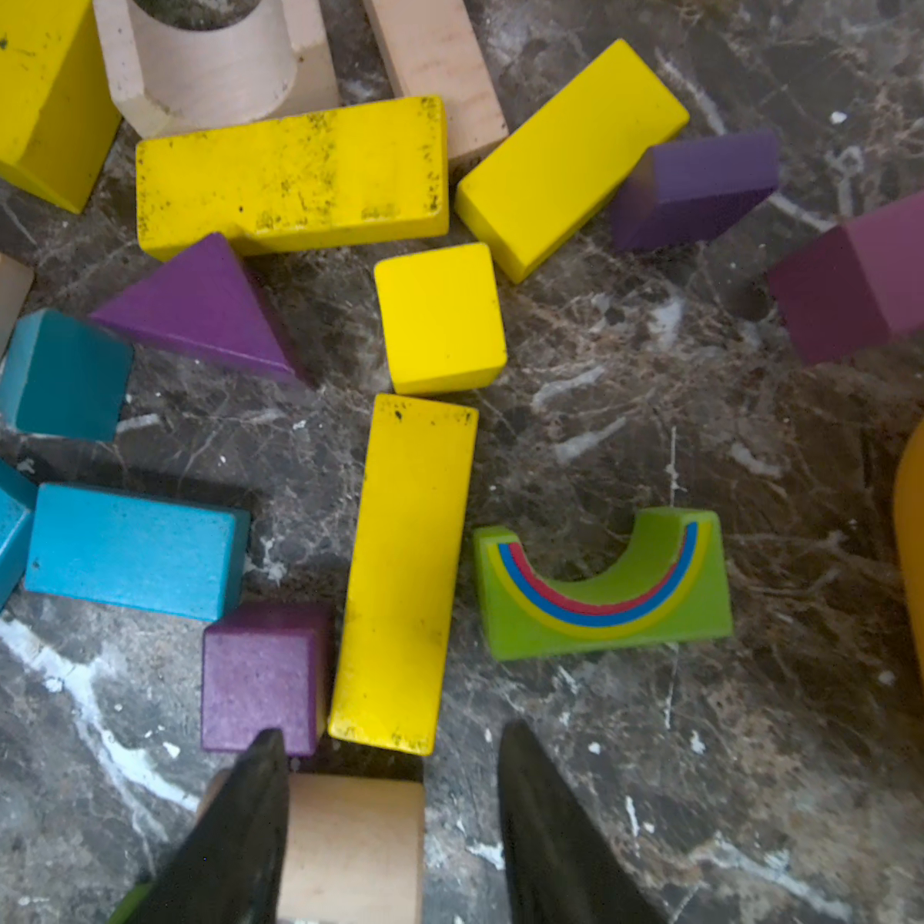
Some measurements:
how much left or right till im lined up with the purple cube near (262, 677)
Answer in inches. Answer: 1.3 to the left
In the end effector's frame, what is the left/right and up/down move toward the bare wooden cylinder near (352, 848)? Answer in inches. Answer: 0.4 to the left and 2.0 down
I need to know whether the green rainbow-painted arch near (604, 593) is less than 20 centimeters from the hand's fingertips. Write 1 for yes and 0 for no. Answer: 1
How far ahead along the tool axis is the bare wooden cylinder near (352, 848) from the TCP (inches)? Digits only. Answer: 0.5
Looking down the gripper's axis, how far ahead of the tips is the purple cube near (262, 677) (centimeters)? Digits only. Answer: 3.1
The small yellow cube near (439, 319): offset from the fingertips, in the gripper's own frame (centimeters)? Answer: 1.1 to the right, 5.9 up and 6.9 forward
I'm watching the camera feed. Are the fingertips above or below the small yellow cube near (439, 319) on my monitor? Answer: below
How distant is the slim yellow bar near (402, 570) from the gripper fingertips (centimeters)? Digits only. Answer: 5.3
